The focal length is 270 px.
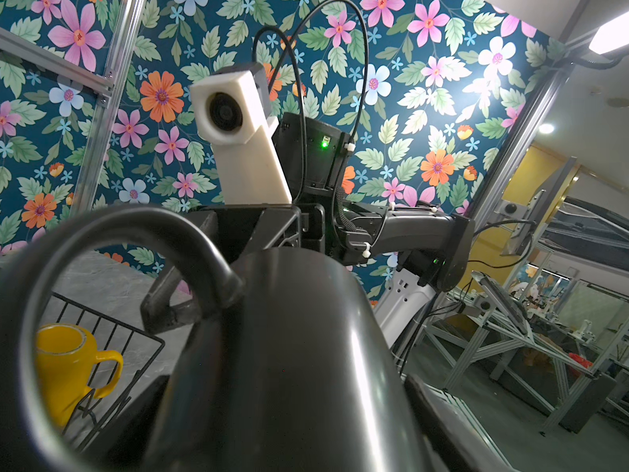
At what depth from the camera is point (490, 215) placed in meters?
0.766

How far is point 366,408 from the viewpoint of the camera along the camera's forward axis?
0.063 meters

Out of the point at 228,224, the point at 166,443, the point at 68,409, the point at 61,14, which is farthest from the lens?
the point at 61,14

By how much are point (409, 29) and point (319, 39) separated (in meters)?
0.221

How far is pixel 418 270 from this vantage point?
0.464 meters

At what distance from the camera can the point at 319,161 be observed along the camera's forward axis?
0.247 metres

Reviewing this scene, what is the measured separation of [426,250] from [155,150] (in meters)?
0.712

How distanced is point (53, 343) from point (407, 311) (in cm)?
48.4

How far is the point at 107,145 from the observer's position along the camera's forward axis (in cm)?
68.4

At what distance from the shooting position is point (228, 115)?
0.510 ft

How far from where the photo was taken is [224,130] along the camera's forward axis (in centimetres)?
16.0

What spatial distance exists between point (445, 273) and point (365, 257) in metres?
0.210

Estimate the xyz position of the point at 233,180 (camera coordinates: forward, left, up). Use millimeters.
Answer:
(183, 58, 37)

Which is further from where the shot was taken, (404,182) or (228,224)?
(404,182)

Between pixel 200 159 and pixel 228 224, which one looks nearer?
pixel 228 224

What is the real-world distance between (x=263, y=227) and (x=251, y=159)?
4.7cm

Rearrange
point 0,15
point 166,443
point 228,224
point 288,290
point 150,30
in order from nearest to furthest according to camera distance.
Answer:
point 166,443 → point 288,290 → point 228,224 → point 0,15 → point 150,30

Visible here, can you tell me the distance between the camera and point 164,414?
0.210ft

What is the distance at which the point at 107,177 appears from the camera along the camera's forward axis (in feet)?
2.308

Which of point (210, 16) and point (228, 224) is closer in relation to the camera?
point (228, 224)

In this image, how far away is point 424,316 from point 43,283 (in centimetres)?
50.6

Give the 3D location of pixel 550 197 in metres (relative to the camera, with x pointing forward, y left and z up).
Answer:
(0.635, -0.511, 0.077)

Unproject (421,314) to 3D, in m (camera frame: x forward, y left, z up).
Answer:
(0.471, -0.180, -0.126)
